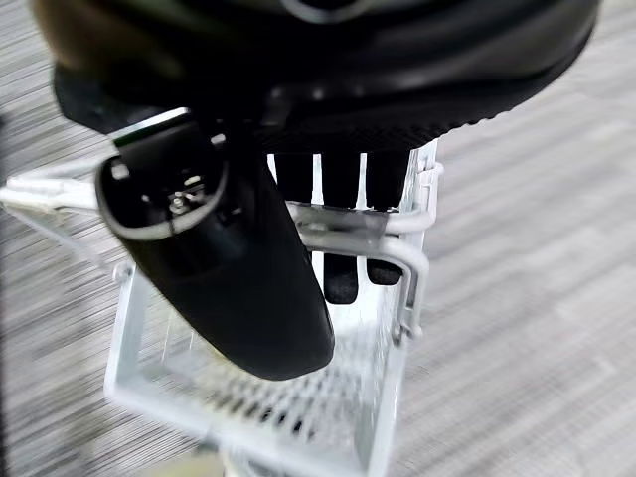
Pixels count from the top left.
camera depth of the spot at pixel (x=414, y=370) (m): 0.56
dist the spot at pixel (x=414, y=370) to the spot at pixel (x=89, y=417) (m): 0.64
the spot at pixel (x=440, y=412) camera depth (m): 0.53
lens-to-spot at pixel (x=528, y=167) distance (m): 0.72
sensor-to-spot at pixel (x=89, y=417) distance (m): 0.58
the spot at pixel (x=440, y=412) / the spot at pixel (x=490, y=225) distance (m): 0.41
